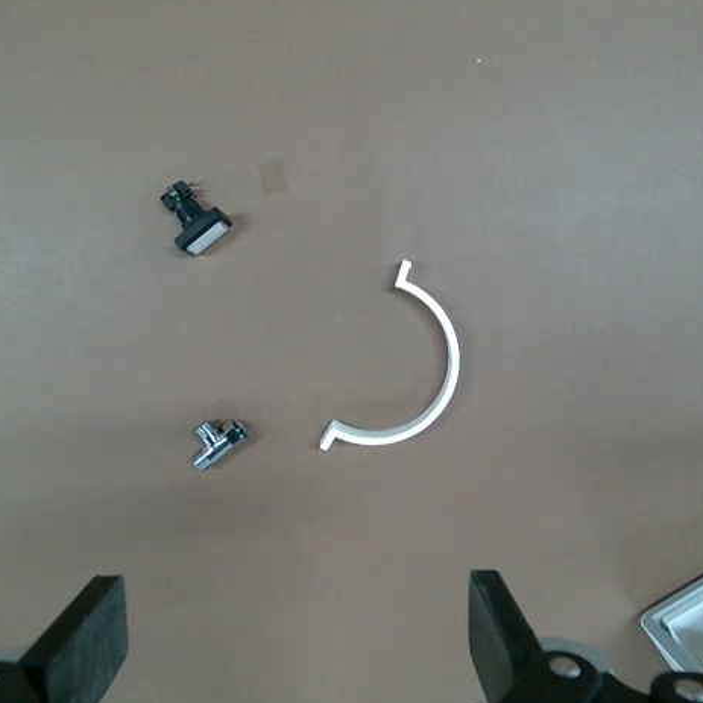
Straight-line range from the fingertips to the white curved strip: 40.3cm.
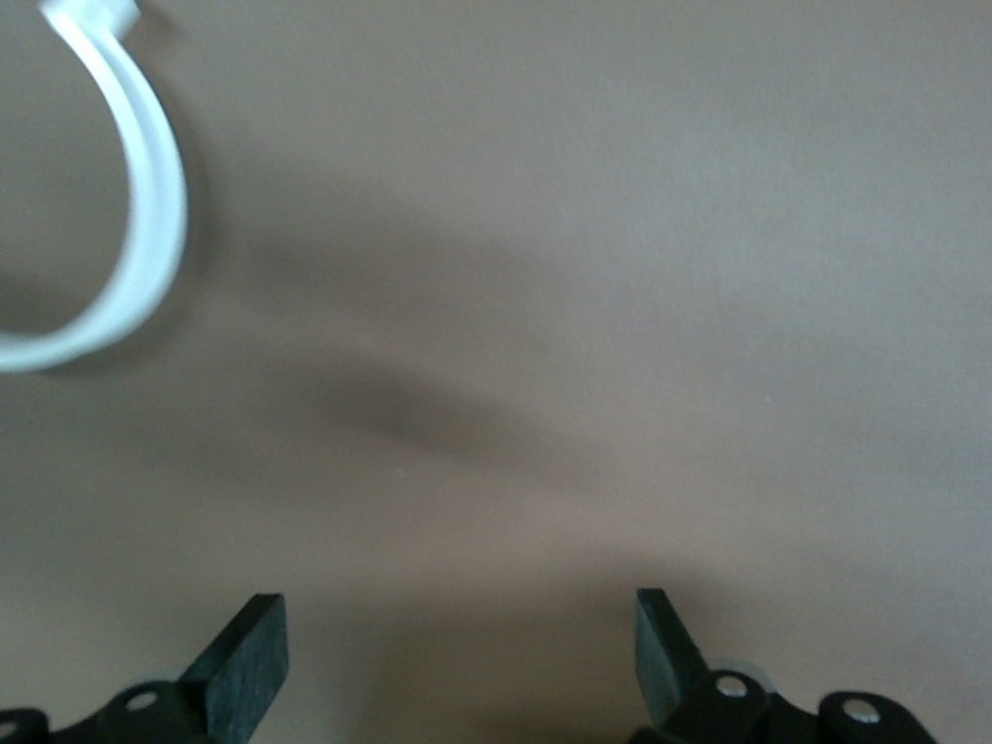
Straight-line range from the fingertips to the white curved strip: 25.3cm.
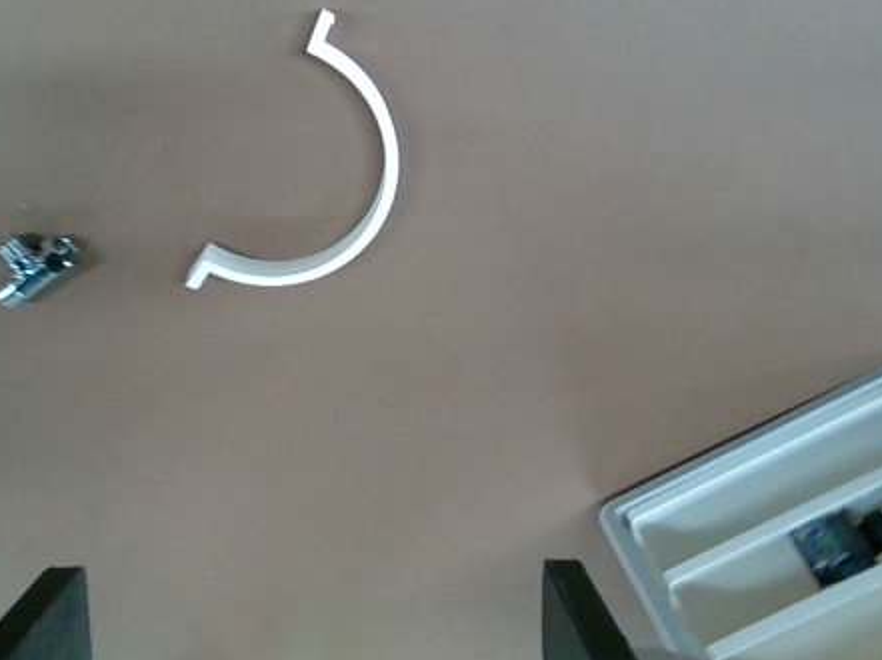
Straight-line range from the fingertips to the white curved strip: 36.4cm.
